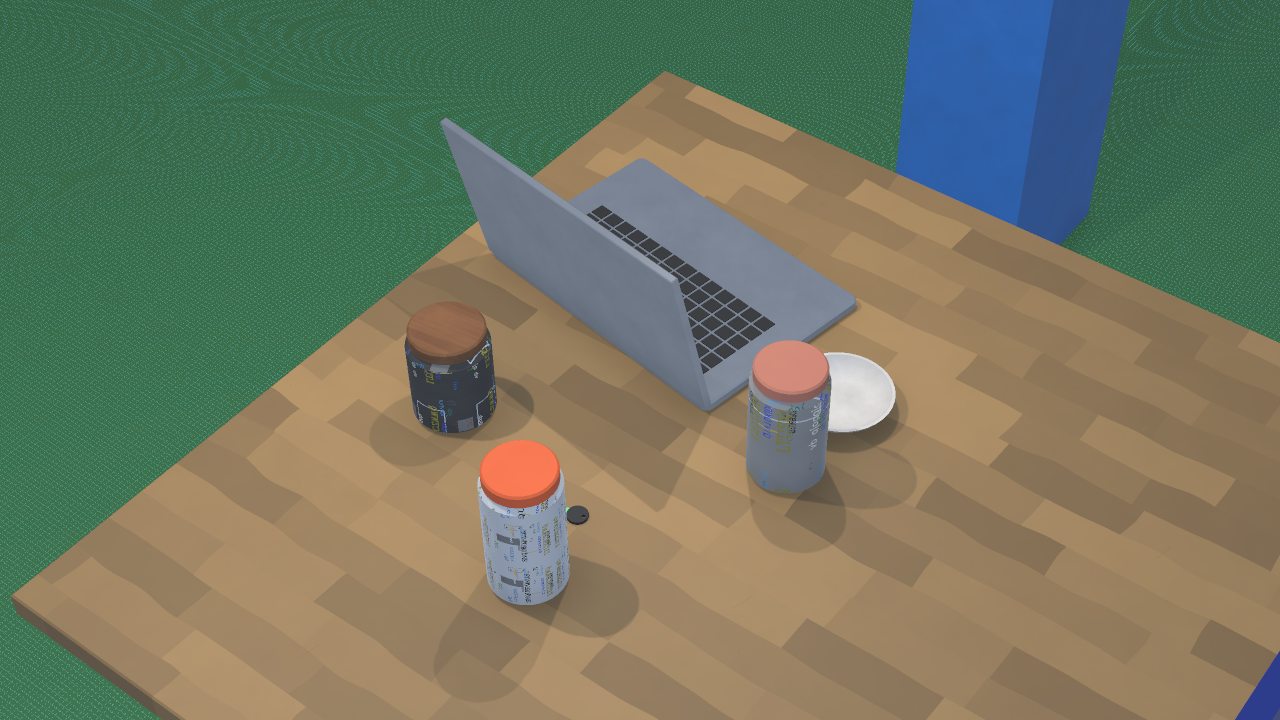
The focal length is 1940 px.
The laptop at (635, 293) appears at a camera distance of 1.8 m.
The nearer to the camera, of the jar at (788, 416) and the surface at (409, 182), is the jar at (788, 416).
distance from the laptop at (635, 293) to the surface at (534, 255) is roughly 0.2 m
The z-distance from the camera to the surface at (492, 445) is 1.9 m.
